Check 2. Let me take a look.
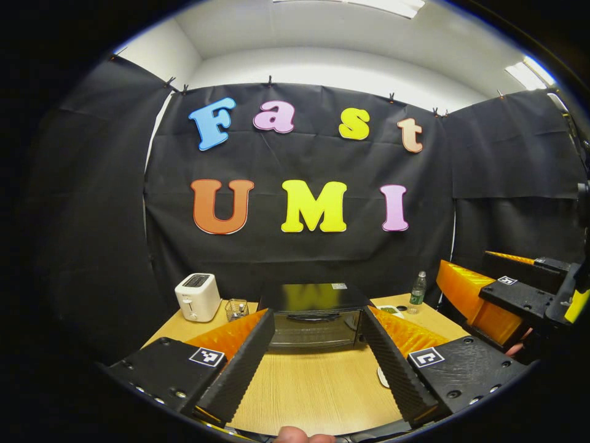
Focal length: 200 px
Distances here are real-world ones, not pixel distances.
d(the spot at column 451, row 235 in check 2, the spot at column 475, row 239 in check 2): 15.7 cm.
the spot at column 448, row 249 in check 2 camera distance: 84.8 cm.
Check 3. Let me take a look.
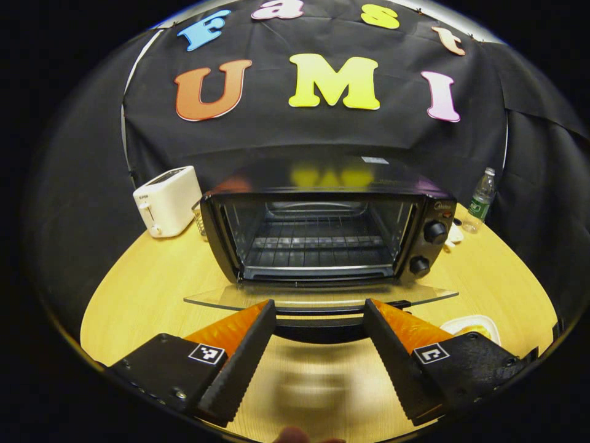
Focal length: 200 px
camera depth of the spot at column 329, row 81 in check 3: 52.3 cm.
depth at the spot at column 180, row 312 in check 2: 60.9 cm.
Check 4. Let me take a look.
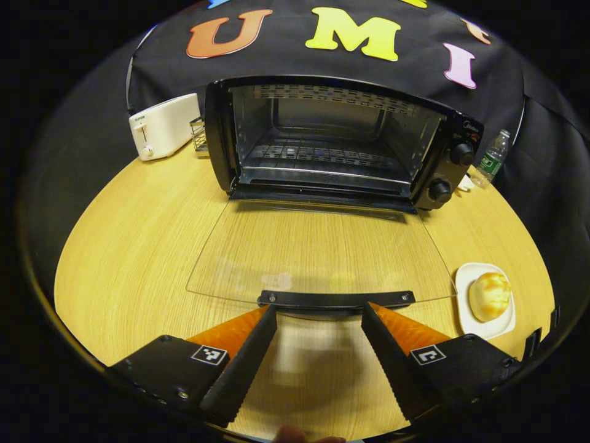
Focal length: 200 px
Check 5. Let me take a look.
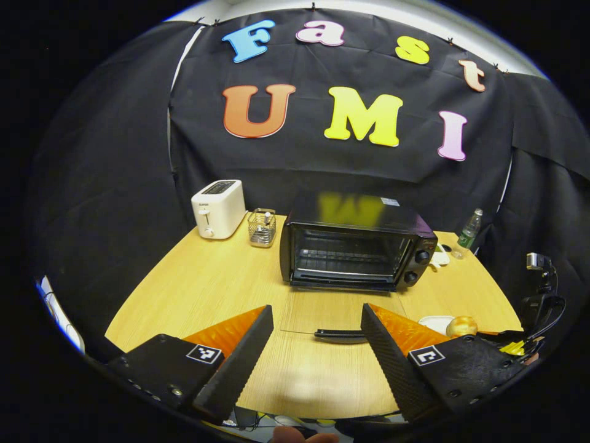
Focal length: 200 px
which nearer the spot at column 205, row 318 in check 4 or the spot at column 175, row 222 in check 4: The spot at column 205, row 318 in check 4.
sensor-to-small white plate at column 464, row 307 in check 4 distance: 14.3 cm.
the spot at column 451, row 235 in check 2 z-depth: 84.4 cm.
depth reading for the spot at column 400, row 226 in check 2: 89.4 cm.
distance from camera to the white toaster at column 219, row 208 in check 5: 55.2 cm.
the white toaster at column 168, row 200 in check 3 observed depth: 41.7 cm.
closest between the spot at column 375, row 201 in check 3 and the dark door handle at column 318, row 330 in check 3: The dark door handle at column 318, row 330 in check 3.
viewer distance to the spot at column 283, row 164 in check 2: 93.8 cm.
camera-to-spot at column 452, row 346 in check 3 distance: 4.9 cm.
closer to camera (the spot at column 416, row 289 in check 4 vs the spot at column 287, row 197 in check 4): The spot at column 416, row 289 in check 4.
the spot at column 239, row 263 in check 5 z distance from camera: 51.4 cm.
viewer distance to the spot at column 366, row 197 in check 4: 24.5 cm.
